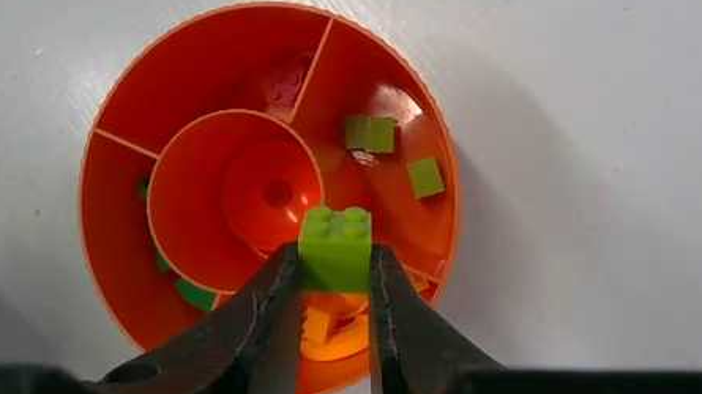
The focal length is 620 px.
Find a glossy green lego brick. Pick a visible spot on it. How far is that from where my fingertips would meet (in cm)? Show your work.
Where the fingertips would meet: pixel (335, 258), depth ≈ 14.9 cm
Glossy green lego brick: pixel (336, 245), depth ≈ 14.1 cm
Ahead = object depth − fingertip depth = 14.1 − 14.9 = -0.8 cm
Right of the fingertips ≈ 0.0 cm
Down from the fingertips ≈ -0.4 cm
Total distance = √(ahead² + right² + down²) = √((-0.8)² + 0.0² + (-0.4)²) = 0.9 cm
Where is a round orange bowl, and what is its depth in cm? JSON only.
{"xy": [235, 13], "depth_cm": 23.4}
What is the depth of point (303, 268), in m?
0.143
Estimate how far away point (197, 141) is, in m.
0.218
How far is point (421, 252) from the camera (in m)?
0.265
